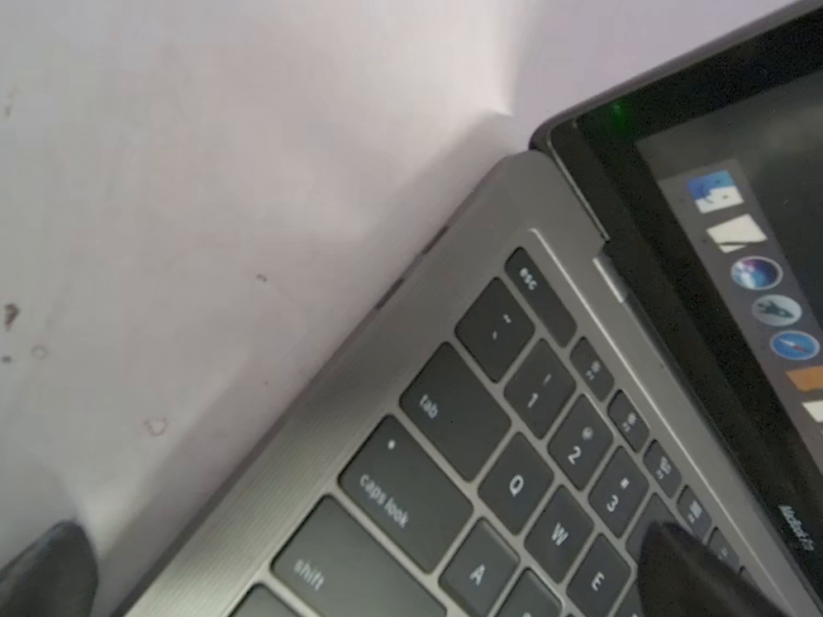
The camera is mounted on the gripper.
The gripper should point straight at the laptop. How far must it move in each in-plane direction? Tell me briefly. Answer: About 9.5 cm to the right and 1.7 cm up.
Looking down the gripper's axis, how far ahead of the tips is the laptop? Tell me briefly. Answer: Around 4.3 cm forward.
